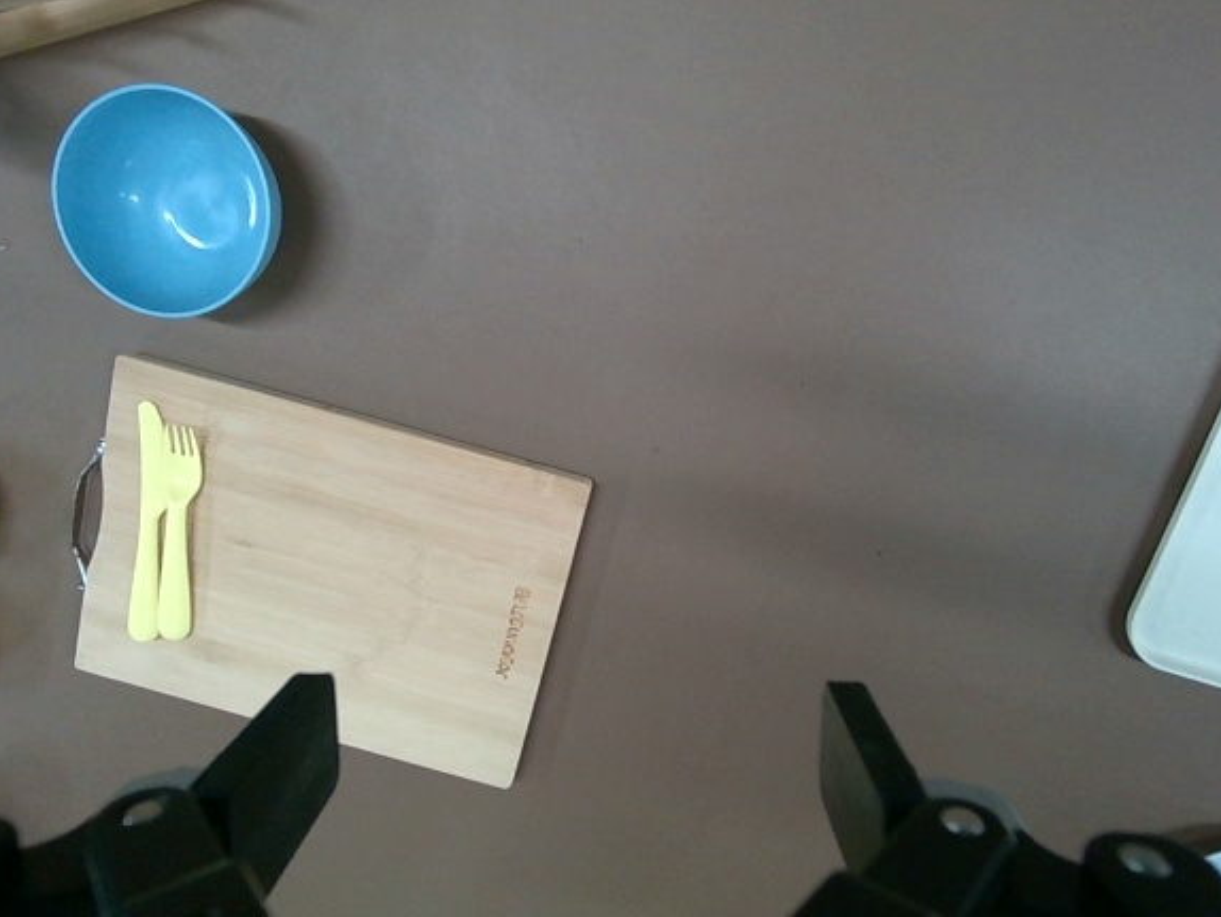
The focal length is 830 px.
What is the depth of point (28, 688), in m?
0.612
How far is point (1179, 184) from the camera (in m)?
0.507
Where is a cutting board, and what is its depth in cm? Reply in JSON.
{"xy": [386, 556], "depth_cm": 56.4}
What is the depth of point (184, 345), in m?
0.556
